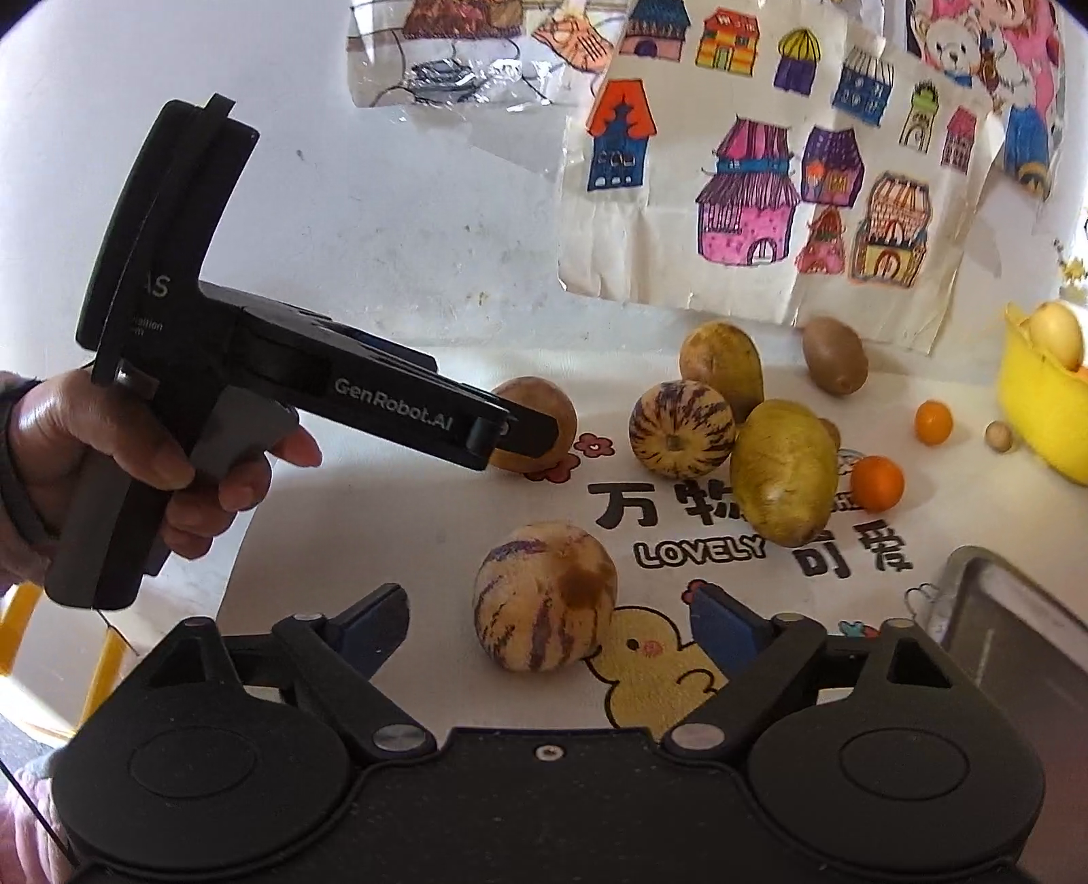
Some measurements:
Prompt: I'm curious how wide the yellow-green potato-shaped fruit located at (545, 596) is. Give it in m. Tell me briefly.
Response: Approximately 0.046 metres.

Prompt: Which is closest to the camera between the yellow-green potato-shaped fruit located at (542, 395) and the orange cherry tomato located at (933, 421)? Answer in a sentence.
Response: I'd say the yellow-green potato-shaped fruit.

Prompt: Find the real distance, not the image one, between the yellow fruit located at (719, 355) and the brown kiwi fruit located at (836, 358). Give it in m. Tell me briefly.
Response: About 0.121 metres, straight-line.

